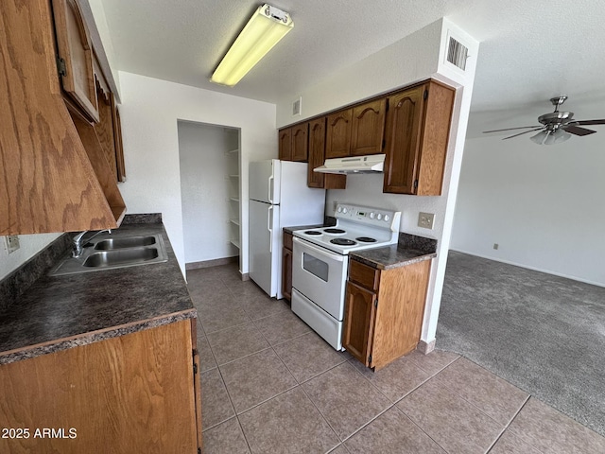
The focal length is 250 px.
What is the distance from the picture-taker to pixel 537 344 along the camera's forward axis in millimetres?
2312

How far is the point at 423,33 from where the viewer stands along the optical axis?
165 centimetres

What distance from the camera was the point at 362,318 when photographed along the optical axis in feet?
6.09

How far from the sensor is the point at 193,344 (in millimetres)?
1066

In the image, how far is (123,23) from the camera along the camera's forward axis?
1.70m

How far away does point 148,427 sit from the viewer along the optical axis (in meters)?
0.99

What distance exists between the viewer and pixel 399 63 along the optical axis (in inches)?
70.8

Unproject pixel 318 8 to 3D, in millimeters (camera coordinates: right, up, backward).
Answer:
(95, 1323, -1496)

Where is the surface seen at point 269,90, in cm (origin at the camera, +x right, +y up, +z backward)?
(-38, 159, -288)

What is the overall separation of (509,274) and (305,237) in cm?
392

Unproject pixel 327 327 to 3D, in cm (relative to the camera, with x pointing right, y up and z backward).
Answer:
(22, -88, -216)

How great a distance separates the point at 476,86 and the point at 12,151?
3.50 metres

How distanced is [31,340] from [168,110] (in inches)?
105

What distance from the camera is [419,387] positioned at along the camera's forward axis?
1.78 m

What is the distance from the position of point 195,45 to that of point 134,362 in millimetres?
2234

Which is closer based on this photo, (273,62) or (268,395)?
(268,395)

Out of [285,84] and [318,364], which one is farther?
[285,84]

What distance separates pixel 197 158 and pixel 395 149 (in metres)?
2.96

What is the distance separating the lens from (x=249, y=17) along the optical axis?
1.62 m

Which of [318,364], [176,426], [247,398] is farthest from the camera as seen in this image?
[318,364]

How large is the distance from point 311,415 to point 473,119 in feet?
15.0

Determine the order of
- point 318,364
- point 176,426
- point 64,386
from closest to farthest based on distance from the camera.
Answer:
point 64,386 → point 176,426 → point 318,364

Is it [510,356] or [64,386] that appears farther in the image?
[510,356]
